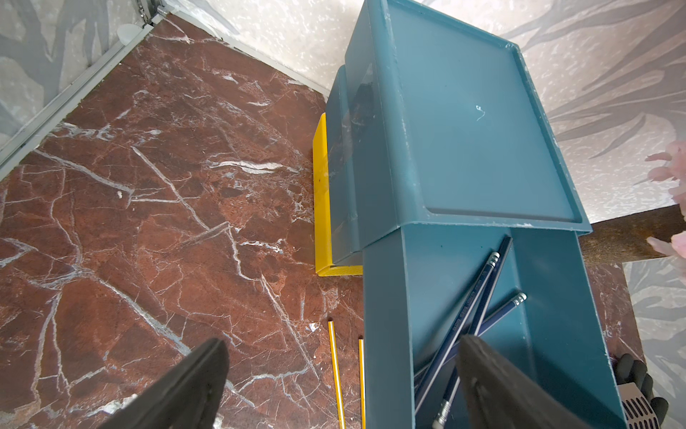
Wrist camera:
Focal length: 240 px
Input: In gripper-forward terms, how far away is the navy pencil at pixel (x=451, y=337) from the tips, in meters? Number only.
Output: 0.074
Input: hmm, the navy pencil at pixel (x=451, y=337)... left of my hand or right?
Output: right
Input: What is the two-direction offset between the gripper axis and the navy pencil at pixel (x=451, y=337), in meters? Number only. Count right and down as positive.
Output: (0.092, 0.090)
